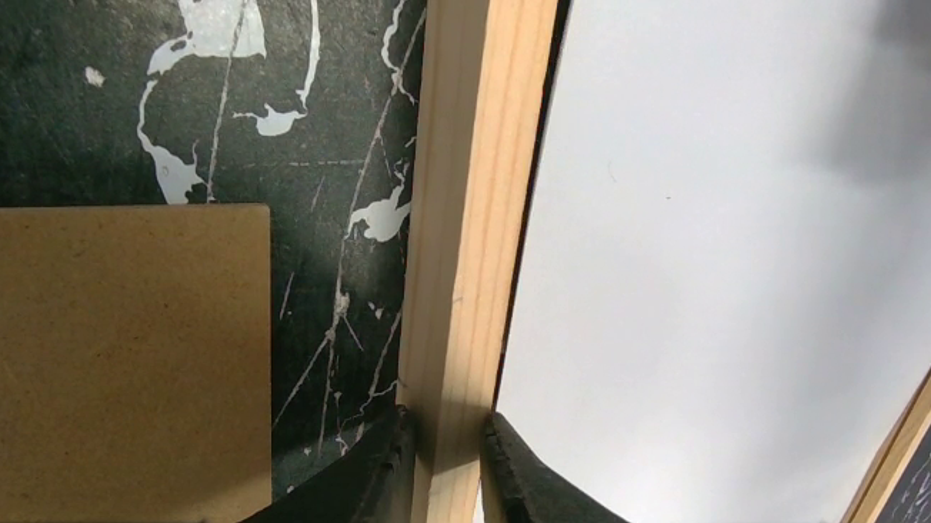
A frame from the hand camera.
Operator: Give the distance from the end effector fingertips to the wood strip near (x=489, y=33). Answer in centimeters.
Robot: Estimated at 8.4 centimeters.
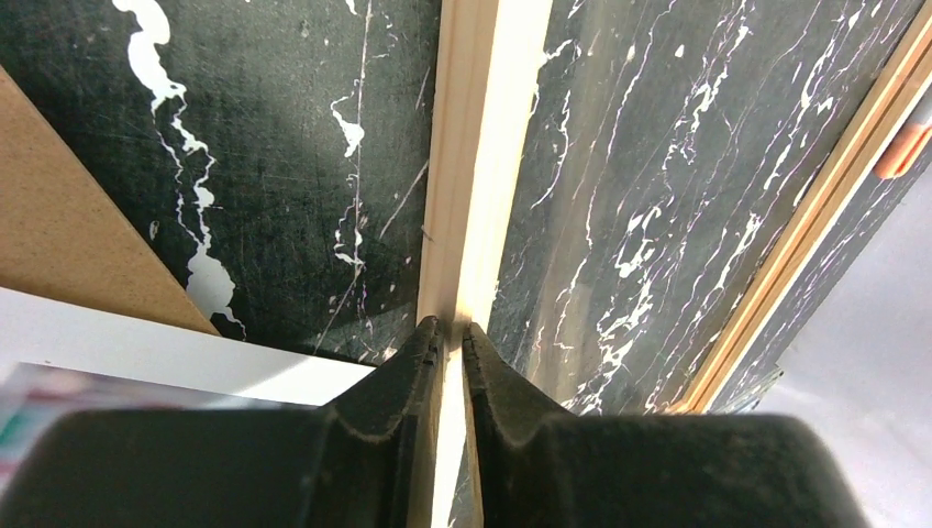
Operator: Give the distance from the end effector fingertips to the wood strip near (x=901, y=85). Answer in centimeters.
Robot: Estimated at 34.1 centimeters.
